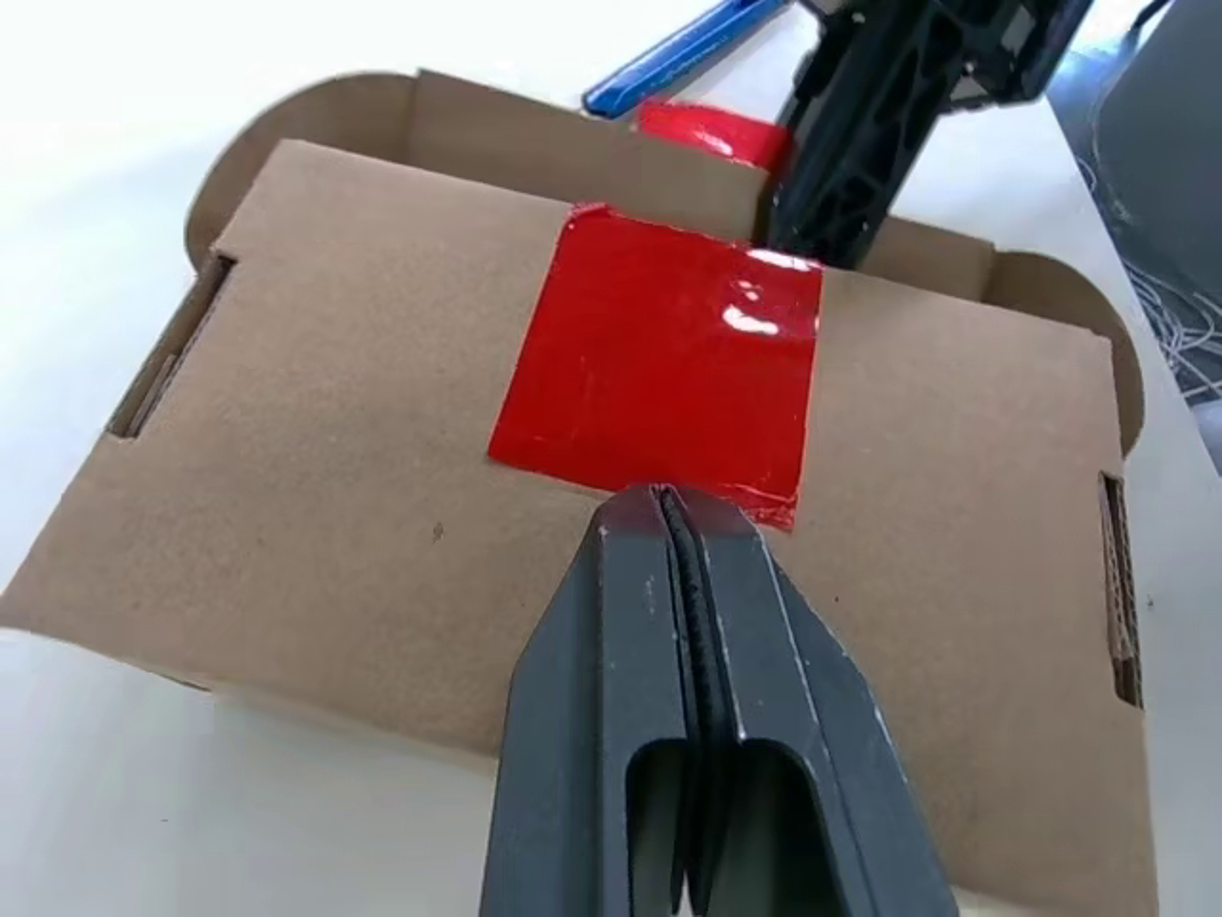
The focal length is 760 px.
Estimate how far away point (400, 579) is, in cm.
9.9
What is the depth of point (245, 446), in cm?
10.6
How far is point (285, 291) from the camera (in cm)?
11.7
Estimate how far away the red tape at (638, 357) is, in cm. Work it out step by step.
Actual size ≈ 4.5 cm
Opposite edges: (527, 328), (808, 402)
Size in pixels = sqrt((808 - 527)^2 + (402 - 328)^2) = 291 px
Distance = focal length * actual size / size in pixels = 760 * 4.5 / 291 = 11.8 cm
